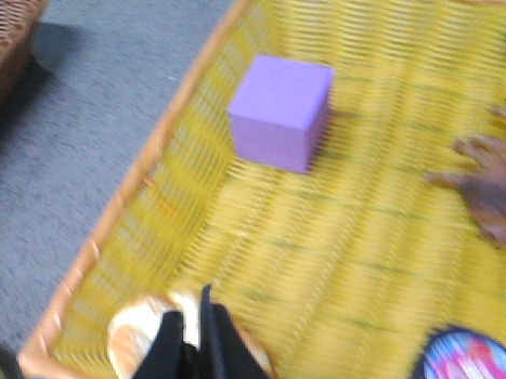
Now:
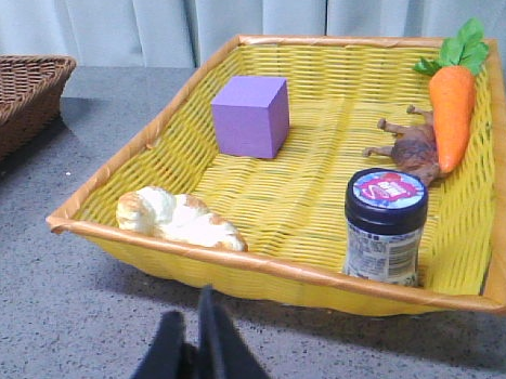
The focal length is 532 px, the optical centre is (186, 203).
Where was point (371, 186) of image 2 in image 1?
[452, 372]
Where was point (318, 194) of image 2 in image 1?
[360, 242]
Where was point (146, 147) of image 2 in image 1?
[144, 184]
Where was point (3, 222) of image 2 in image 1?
out of view
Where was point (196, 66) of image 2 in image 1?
out of view
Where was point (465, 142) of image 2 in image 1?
out of view
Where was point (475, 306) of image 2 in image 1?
out of view
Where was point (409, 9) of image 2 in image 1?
out of view
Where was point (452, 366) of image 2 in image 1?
out of view
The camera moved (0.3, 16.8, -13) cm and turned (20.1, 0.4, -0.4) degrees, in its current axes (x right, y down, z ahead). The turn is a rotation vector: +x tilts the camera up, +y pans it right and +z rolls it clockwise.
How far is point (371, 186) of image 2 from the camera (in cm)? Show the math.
In image 1: (452, 372)
Lens distortion: small
Without the rotation = (452, 372) rotated by (-20.1, -0.4, 0.4) degrees = (499, 616)
Parallax in y = 616 - 186 = 430 px
Pixels from centre = 616 - 203 = 413 px
Depth = (focal length · move down - pixels from centre · move ahead) / parallax = (532 · 16.8 - 413 · (-13)) / 430 = (8937.6 - (-5369)) / 430 = 14306.6 / 430 = 33.3 cm
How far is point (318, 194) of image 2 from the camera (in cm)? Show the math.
In image 1: (360, 242)
Lens distortion: small
Without the rotation = (360, 242) rotated by (-20.1, -0.4, 0.4) degrees = (371, 444)
Parallax in y = 444 - 194 = 250 px
Pixels from centre = 444 - 203 = 241 px
Depth = (focal length · move down - pixels from centre · move ahead) / parallax = (532 · 16.8 - 241 · (-13)) / 250 = (8937.6 - (-3133)) / 250 = 12070.6 / 250 = 48.3 cm
